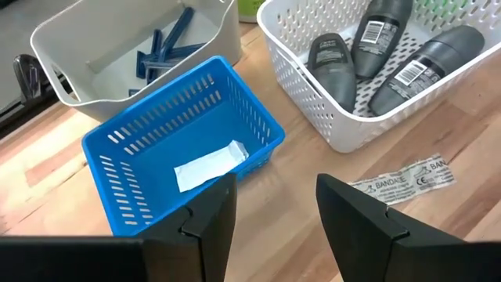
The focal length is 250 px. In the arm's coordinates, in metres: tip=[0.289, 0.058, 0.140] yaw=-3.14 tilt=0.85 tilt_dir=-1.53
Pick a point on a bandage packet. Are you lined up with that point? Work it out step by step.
Bandage packet: pixel (403, 179)
Where the gripper would land if lowered vertically: (270, 236)
Error right in the image ≈ 0.120 m
Error up in the image ≈ 0.044 m
Image right, in the arm's axes = (cos(yaw), sin(yaw)) = (cos(-3.14), sin(-3.14)) = (-1.000, -0.002)
Image up, in the arm's axes = (-sin(yaw), cos(yaw)) = (0.002, -1.000)
Move = error right * image right + error up * image up = 0.120 * (-1.000, -0.002) + 0.044 * (0.002, -1.000) = (-0.120, -0.044) m
Goal = tip + move = (0.289, 0.058) + (-0.120, -0.044) = (0.169, 0.014) m
Distance to move = sqrt((-0.120)^2 + (-0.044)^2) = 0.128 m
Lined up (within 0.02 m)? 0.128 >= 0.02, so no
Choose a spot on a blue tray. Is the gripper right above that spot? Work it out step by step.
Blue tray: pixel (168, 168)
Where the gripper would land if lowered vertically: (270, 236)
Error right in the image ≈ -0.105 m
Error up in the image ≈ 0.069 m
Image right, in the arm's axes = (cos(yaw), sin(yaw)) = (cos(-3.14), sin(-3.14)) = (-1.000, -0.002)
Image up, in the arm's axes = (-sin(yaw), cos(yaw)) = (0.002, -1.000)
Move = error right * image right + error up * image up = -0.105 * (-1.000, -0.002) + 0.069 * (0.002, -1.000) = (0.105, -0.069) m
Goal = tip + move = (0.289, 0.058) + (0.105, -0.069) = (0.394, -0.011) m
Distance to move = sqrt(0.105^2 + (-0.069)^2) = 0.126 m
Lined up (within 0.02 m)? 0.126 >= 0.02, so no
